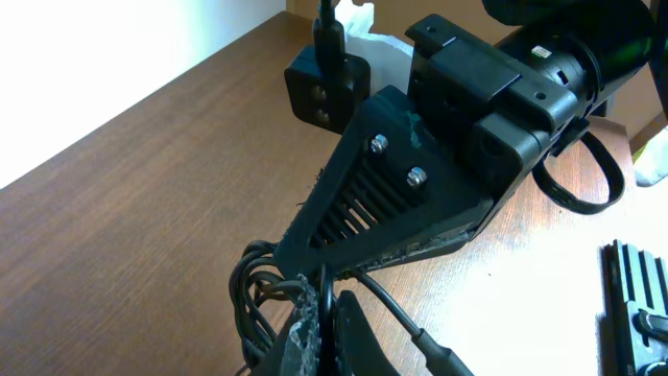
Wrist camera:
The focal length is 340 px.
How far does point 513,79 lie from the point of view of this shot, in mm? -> The camera is 107 mm from point 513,79.
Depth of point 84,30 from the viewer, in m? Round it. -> About 0.44 m from the camera.
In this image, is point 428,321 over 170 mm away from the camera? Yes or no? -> yes
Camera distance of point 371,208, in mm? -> Looks like 131 mm.
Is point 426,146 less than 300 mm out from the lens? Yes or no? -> yes
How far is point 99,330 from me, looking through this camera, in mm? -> 332 mm.
